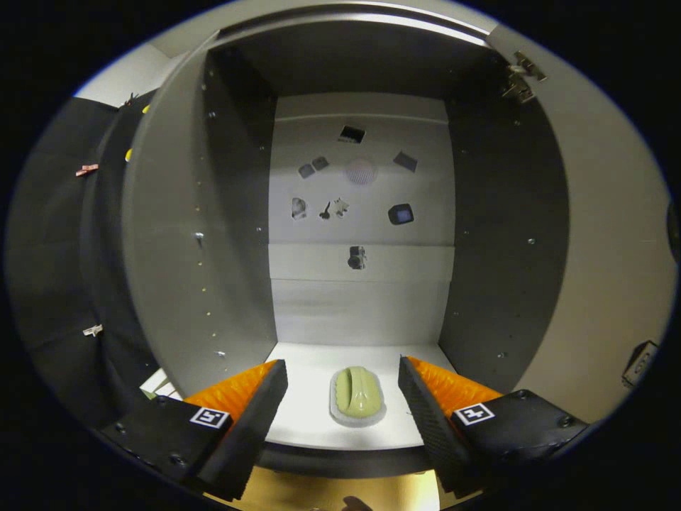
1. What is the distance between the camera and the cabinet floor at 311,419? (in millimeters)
Estimated at 227 mm.
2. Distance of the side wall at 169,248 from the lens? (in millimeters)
Roughly 165 mm from the viewpoint.
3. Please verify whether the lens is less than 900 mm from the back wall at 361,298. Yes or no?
Yes
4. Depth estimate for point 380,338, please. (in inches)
16.8 in from the camera.
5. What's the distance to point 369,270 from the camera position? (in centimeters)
The depth is 40.8 cm.
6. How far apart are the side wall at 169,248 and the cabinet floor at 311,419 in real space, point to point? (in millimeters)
roughly 281 mm
